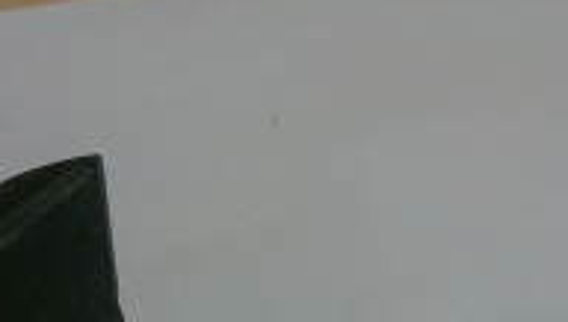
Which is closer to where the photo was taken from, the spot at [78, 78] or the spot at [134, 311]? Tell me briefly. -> The spot at [134, 311], it seems.
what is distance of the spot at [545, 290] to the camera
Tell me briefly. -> Depth: 21.3 centimetres.
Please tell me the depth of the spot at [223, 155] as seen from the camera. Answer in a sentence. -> It's about 27.6 centimetres away.
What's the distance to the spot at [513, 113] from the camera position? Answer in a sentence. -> It's about 28.7 centimetres away.
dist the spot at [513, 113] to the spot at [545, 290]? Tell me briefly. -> Somewhere around 10.2 centimetres.
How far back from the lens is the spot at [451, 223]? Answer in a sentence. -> I'd say 24.0 centimetres.
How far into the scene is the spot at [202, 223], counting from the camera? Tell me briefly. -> About 24.8 centimetres.
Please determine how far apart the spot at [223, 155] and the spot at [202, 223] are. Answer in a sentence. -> My estimate is 3.9 centimetres.
